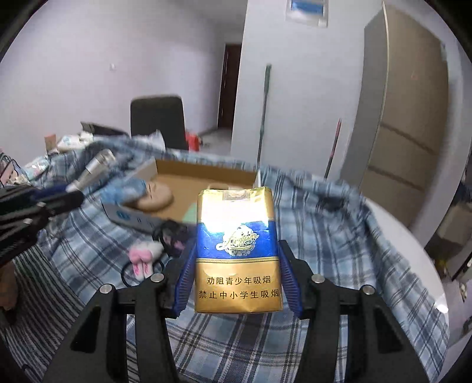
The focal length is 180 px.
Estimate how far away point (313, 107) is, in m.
1.14
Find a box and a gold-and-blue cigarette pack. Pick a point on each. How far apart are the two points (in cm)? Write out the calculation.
Box: at (185, 178), depth ~ 38.9 cm
Gold-and-blue cigarette pack: at (236, 267), depth ~ 10.1 cm
Offset across the image ~ 13.6 cm
Depth offset = 38.9 - 10.1 = 28.8 cm
Distance = sqrt(offset across the image**2 + depth offset**2) = sqrt(13.6**2 + 28.8**2) = 31.8 cm
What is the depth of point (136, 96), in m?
1.66
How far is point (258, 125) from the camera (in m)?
1.35
